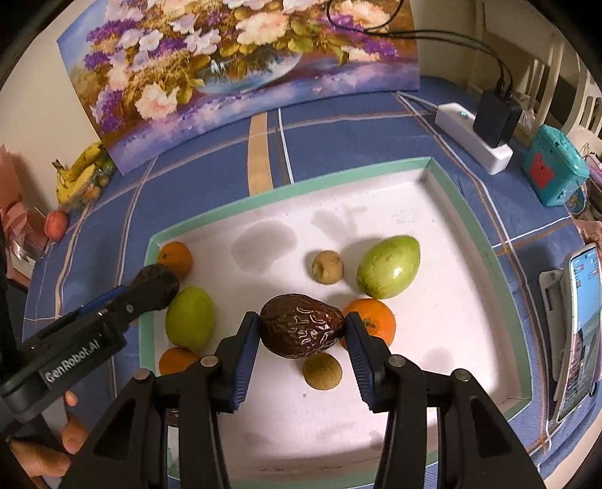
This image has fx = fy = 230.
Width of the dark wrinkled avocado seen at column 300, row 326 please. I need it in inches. 1.6
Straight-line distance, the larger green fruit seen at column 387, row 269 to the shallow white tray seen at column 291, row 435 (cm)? 13.5
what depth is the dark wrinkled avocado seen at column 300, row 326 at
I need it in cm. 10.6
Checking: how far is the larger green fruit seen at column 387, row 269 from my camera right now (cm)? 13.6
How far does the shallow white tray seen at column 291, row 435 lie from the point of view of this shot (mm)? 131
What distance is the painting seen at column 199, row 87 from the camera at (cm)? 25.9
